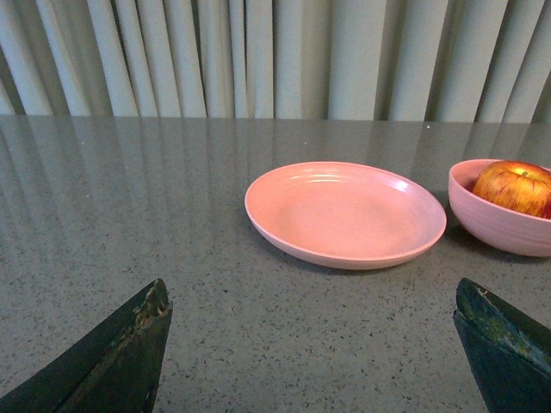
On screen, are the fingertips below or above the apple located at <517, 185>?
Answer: below
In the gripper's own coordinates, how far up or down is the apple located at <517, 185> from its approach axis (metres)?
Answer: down: 0.064m
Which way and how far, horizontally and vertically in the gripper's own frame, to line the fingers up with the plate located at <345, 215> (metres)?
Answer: right: 0.065m / down: 0.114m
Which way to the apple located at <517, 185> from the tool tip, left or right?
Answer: right
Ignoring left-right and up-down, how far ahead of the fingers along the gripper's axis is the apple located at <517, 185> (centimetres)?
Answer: around 20.0cm
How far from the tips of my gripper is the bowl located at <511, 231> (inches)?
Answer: around 10.0in
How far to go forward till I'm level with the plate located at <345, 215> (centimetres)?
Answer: around 23.2cm
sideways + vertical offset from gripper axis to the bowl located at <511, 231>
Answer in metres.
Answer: right: 0.184m / down: 0.084m
